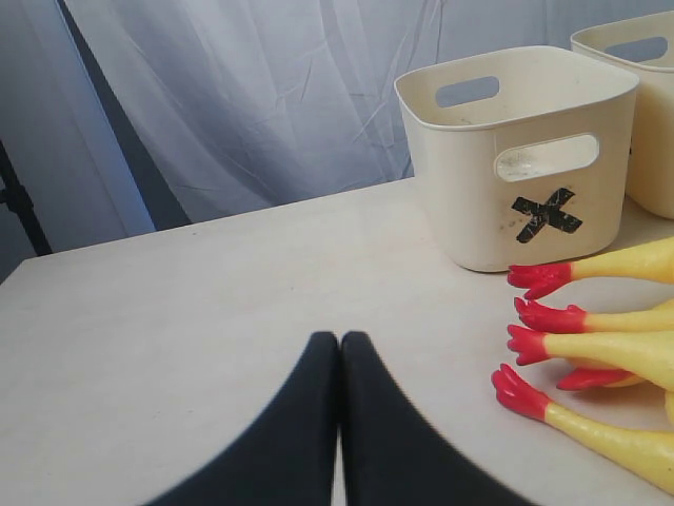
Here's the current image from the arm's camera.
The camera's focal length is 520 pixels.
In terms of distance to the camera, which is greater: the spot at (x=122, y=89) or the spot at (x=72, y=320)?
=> The spot at (x=122, y=89).
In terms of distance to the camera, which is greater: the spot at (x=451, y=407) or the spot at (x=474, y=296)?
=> The spot at (x=474, y=296).
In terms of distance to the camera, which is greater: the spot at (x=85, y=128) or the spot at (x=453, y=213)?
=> The spot at (x=85, y=128).
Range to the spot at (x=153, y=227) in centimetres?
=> About 104.5 cm.
